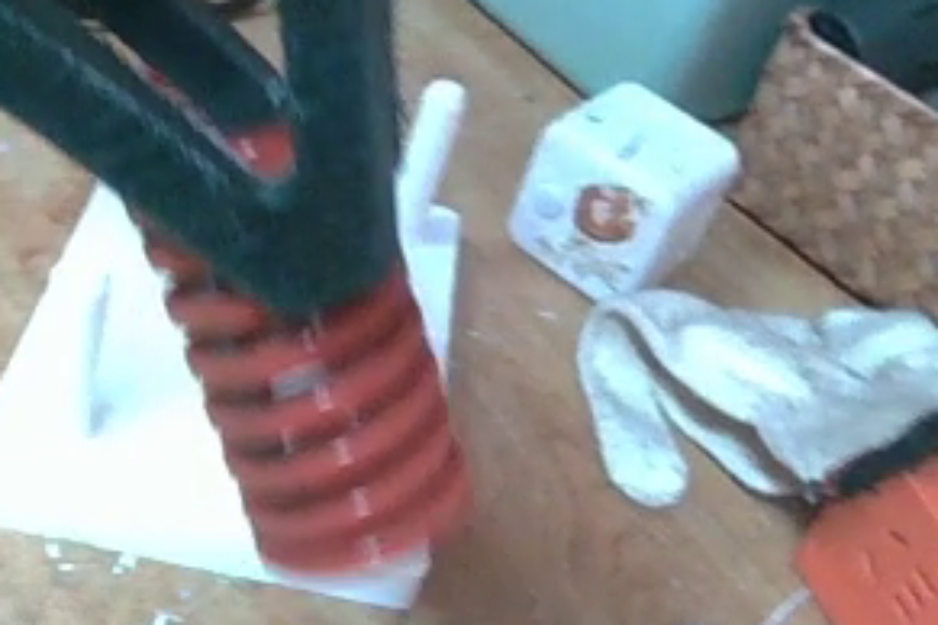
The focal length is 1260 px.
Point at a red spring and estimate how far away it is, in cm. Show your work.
Position in the image: (323, 404)
Opposite edges: (214, 419), (422, 342)
Size in pixels = sqrt((422 - 214)^2 + (419 - 342)^2) = 222 px
Real size ≈ 2.7 cm
Depth = focal length * real size / size in pixels = 1260 * 2.7 / 222 = 15.3 cm
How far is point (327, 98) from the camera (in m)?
0.12
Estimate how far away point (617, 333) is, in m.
0.42
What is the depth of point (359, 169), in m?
0.13
